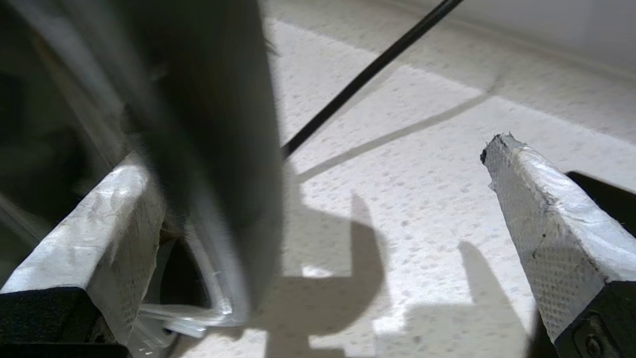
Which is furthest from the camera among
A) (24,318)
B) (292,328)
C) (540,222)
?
(292,328)

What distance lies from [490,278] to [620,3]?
221 mm

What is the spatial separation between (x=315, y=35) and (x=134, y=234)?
1.021ft

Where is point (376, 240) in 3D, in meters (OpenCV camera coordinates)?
(0.040, 0.042, 0.288)

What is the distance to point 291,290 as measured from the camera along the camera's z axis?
26.4cm

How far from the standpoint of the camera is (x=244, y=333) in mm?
247

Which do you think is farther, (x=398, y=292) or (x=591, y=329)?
(x=398, y=292)

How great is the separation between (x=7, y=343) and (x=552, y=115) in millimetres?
379

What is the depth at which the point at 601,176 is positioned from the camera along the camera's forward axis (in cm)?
32.4

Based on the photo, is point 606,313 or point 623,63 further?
point 623,63

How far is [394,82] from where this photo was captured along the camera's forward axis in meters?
0.35

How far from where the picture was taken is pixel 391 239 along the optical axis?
0.953 ft

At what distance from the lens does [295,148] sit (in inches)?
12.38

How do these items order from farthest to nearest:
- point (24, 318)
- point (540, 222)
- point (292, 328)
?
point (292, 328) > point (540, 222) > point (24, 318)

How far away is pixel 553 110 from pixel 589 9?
0.256ft

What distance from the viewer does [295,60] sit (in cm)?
35.6

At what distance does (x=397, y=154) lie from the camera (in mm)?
324

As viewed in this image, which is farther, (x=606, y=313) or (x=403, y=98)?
(x=403, y=98)

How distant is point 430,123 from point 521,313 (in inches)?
6.02

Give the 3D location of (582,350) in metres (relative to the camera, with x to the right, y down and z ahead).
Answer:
(0.054, 0.035, 0.088)

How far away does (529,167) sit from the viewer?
0.11 meters

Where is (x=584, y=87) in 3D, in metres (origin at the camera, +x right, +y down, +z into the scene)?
(0.220, -0.076, 0.351)

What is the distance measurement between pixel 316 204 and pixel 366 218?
37 millimetres
